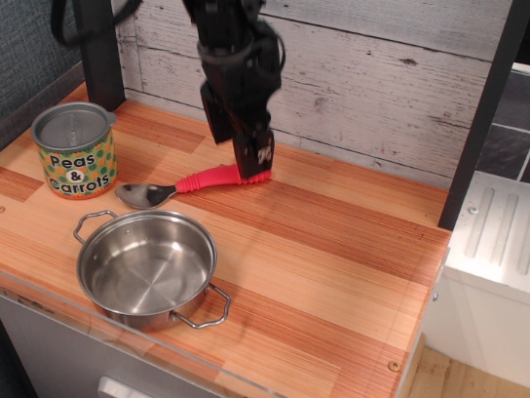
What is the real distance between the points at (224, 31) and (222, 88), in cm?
4.5
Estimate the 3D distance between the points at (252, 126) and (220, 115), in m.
0.081
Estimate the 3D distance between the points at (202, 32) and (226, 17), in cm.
2.3
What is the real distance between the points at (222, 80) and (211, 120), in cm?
7.9
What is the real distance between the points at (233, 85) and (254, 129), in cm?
3.6
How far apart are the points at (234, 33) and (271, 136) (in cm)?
8.3
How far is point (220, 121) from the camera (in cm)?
50.4
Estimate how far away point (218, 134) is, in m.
0.513
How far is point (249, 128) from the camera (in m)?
0.424
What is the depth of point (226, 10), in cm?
38.1
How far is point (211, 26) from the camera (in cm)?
39.4
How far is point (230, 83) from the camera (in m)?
0.425
